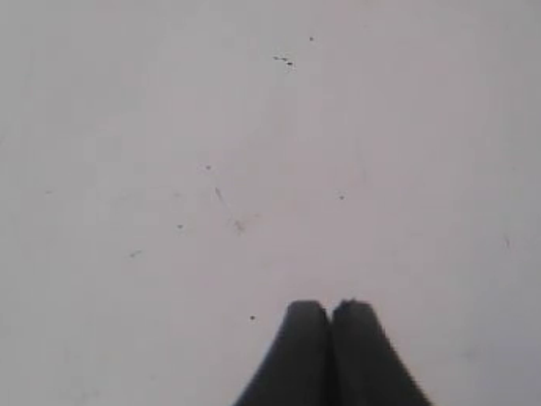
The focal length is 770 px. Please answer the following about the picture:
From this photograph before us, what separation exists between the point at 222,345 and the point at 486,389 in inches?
3.32

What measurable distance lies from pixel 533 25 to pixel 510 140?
0.201ft

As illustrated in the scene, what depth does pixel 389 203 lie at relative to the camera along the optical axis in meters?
0.277

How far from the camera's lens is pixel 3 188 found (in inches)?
12.01

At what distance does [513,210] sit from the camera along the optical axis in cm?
26.8

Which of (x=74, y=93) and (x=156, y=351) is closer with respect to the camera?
(x=156, y=351)

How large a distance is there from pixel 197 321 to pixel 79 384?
41mm

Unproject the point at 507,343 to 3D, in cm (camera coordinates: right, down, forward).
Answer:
(7.5, 4.4, 24.4)

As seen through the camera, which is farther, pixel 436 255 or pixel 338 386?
pixel 436 255

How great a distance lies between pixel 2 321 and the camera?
0.896 ft

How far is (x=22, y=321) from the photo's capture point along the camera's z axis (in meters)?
0.272

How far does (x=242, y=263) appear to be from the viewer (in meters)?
0.272

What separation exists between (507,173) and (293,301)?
0.297 feet

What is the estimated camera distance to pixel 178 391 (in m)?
0.251

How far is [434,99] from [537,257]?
0.076 metres

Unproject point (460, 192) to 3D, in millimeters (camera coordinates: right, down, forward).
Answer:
(68, -4, 275)

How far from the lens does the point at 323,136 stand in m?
0.297

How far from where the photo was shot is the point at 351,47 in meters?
0.320

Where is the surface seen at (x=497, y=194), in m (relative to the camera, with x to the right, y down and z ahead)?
(0.081, -0.003, 0.273)

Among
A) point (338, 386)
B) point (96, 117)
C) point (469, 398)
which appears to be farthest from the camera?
point (96, 117)

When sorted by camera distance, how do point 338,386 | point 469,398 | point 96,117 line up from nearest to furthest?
point 338,386 → point 469,398 → point 96,117

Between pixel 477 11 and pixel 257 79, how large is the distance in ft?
0.324
